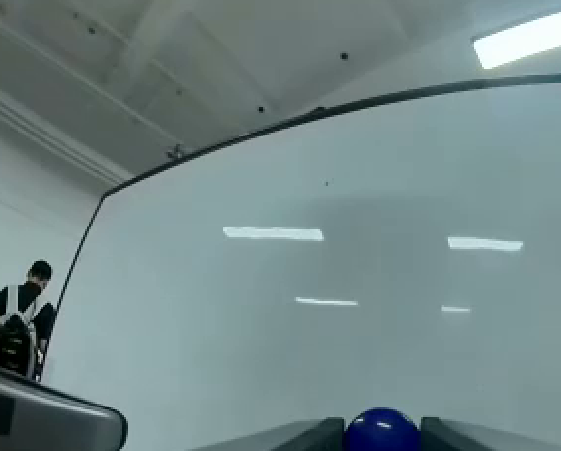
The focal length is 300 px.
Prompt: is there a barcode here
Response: no

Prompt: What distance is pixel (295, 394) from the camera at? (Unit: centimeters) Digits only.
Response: 26.1

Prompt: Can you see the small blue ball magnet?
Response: yes

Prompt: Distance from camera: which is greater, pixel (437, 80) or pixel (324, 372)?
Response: pixel (437, 80)

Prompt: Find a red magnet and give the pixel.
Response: no red magnet in view

